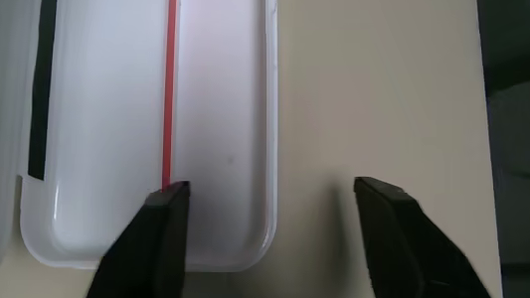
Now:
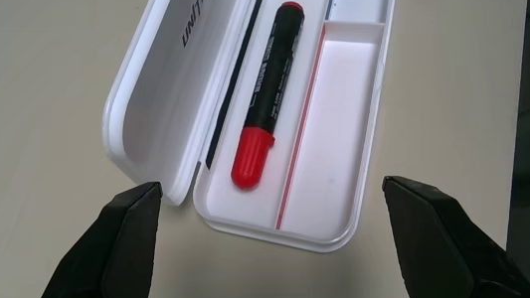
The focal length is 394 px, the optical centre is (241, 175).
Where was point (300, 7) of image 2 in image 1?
out of view
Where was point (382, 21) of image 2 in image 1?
out of view
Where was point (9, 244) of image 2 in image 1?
out of view
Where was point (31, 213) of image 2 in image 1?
out of view
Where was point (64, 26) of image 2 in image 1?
out of view
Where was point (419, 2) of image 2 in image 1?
out of view
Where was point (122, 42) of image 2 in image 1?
out of view
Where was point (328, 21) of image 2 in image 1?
out of view
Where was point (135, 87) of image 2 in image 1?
out of view
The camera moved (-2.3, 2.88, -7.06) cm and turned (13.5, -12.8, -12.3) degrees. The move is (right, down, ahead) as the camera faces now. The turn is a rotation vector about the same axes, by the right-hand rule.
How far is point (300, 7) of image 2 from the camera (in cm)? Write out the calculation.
Same point in image 1: out of view, so can't triangulate
Depth by eye ≈ 25.2 cm
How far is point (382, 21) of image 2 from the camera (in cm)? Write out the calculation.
Same point in image 1: out of view, so can't triangulate
Depth by eye ≈ 25.0 cm
